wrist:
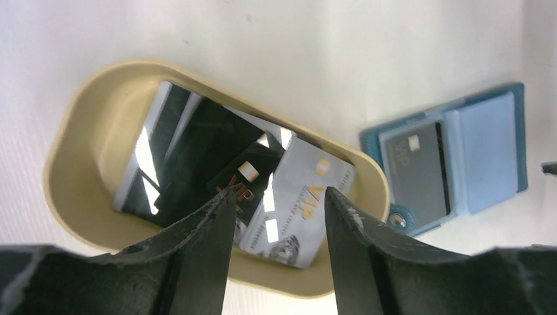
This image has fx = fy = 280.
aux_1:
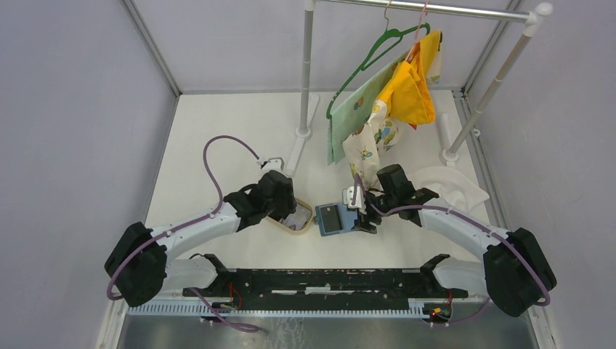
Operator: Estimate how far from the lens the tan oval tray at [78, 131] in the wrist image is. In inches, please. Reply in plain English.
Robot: Close to 5.9 inches.
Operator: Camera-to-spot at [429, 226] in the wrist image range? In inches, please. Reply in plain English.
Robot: I'd say 9.6 inches.
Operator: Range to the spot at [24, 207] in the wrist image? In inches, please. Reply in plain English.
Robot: The camera is 6.7 inches from the spot at [24, 207] in the wrist image.
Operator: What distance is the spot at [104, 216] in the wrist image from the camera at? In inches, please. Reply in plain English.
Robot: Roughly 6.4 inches from the viewpoint.
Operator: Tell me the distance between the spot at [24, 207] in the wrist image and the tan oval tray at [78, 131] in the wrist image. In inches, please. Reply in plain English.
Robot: The distance is about 2.7 inches.
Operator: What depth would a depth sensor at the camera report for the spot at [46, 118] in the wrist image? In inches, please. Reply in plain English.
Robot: Approximately 6.5 inches.
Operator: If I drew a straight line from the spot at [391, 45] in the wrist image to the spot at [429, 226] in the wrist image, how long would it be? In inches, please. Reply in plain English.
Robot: Straight line: 6.1 inches.
